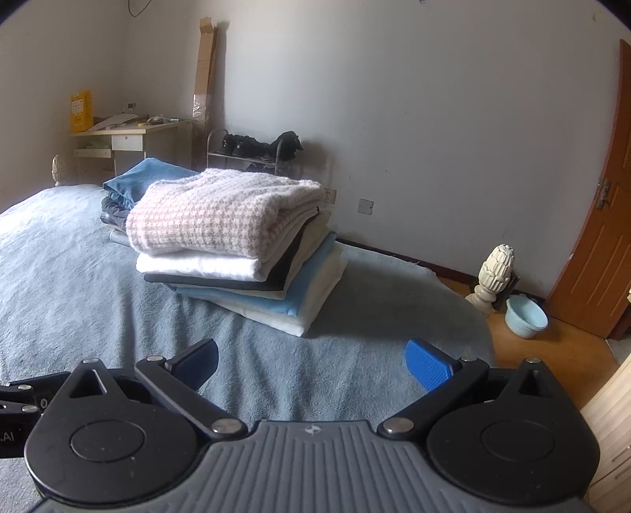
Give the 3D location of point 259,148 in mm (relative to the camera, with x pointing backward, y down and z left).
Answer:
(-2458, -1081, 477)

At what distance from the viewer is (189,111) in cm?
257.0

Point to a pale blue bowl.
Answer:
[527,316]

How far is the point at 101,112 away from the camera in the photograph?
2371 mm

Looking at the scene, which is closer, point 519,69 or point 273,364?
point 273,364

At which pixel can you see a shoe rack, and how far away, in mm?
(252,152), 2479 mm

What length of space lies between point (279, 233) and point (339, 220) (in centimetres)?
253.0

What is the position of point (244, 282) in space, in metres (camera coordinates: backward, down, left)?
(-0.396, 0.019, 0.093)

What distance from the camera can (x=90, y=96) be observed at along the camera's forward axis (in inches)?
78.31

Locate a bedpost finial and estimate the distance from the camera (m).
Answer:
(495, 272), 1.302 m

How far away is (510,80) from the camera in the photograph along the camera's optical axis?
179.1 centimetres

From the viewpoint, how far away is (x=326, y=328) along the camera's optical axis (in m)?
0.489

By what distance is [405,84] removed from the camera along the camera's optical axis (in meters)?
2.090

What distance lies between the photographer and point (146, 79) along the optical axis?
2.402m

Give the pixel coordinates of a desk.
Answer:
(134, 138)

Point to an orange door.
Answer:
[600,245]

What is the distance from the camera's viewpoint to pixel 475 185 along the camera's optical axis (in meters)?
2.386

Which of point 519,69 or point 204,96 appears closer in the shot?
point 519,69

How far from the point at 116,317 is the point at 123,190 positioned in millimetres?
310

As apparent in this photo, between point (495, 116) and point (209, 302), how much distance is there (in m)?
2.781

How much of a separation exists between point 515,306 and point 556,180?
4.648 ft

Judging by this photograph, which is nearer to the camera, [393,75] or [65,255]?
[65,255]
